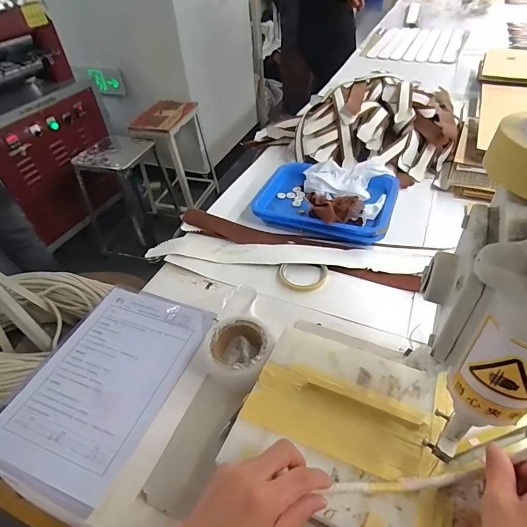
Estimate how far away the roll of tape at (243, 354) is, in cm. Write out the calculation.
Opposite edges: (237, 316), (237, 390)
Physical size ≈ 11.0 cm
Size in pixels = 390 - 316 = 74 px
Focal length ≈ 360 px
Depth = focal length × physical size / size in pixels = 360 × 11.0 / 74 = 53.5 cm
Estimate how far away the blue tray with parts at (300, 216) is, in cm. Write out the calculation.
Opposite edges: (255, 195), (392, 215)
Physical size ≈ 30.8 cm
Size in pixels = √((392 - 255)² + (215 - 195)²) = 138 px
Depth = focal length × physical size / size in pixels = 360 × 30.8 / 138 = 80.3 cm
